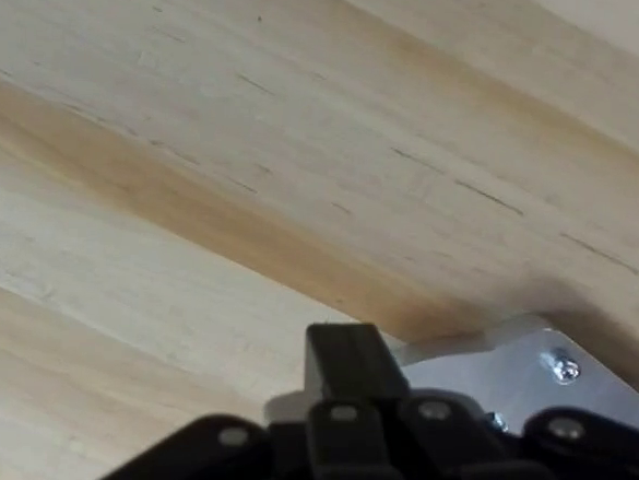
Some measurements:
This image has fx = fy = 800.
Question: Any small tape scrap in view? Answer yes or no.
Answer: No.

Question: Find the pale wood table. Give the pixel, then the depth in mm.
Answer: <37, 232>, 391 mm

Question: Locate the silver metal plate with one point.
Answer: <540, 376>

